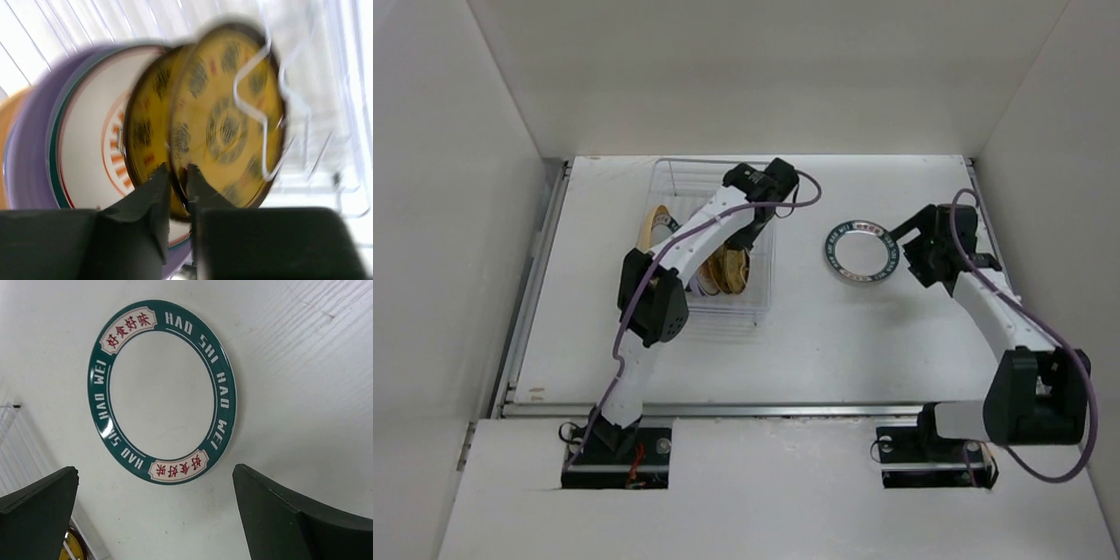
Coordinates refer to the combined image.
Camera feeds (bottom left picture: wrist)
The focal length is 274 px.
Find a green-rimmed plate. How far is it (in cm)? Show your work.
Position in the image: (163, 392)
Opposite edges: (162, 300), (162, 483)
Span in pixels = 483 - 300 = 183 px
Physical span ≈ 18.0 cm
Distance from the camera = focal length · physical span / span in pixels = 274 · 18.0 / 183 = 27.0 cm
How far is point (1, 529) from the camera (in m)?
0.08
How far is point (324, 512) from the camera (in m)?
0.08
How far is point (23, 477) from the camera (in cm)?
51.4
